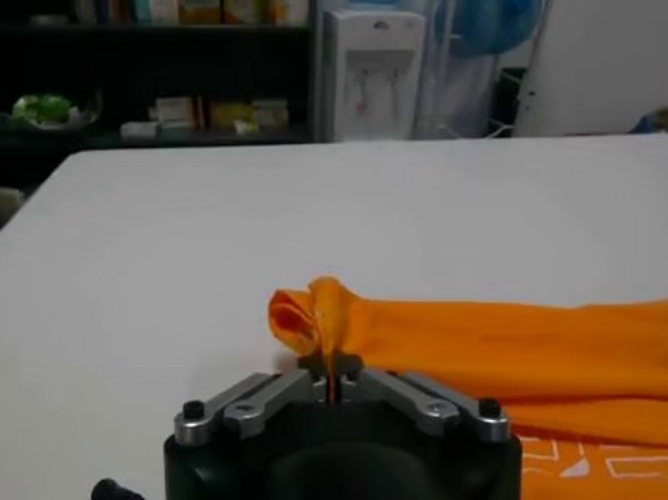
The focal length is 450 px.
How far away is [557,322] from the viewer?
0.995 feet

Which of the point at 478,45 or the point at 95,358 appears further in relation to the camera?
the point at 478,45

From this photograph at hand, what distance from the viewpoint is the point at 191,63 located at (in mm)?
1735

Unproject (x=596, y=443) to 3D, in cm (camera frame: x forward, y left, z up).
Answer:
(26.4, -15.0, -11.1)

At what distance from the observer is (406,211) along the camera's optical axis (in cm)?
48.6

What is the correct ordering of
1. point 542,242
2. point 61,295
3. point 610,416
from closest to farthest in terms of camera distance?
point 610,416 → point 61,295 → point 542,242

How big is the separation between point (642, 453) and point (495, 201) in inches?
11.90

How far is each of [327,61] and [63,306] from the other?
1.438 metres

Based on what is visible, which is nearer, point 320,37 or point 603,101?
point 320,37

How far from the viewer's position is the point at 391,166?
1.924 ft

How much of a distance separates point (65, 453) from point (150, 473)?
0.051 metres

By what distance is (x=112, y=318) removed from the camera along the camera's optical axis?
0.324m

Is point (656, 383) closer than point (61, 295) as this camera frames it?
Yes

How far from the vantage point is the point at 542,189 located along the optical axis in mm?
545

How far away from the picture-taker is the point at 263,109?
176.5 centimetres

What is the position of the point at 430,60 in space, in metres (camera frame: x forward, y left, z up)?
(1.827, -0.385, 0.763)

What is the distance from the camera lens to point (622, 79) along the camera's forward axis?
2067 mm

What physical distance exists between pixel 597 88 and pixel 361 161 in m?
1.963

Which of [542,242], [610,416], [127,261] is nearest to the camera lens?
[610,416]

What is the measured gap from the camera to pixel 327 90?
162.3 centimetres

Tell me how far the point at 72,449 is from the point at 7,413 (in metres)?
0.054

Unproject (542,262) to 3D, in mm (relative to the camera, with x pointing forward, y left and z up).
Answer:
(414, -186, -12)

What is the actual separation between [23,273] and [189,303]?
0.508 feet
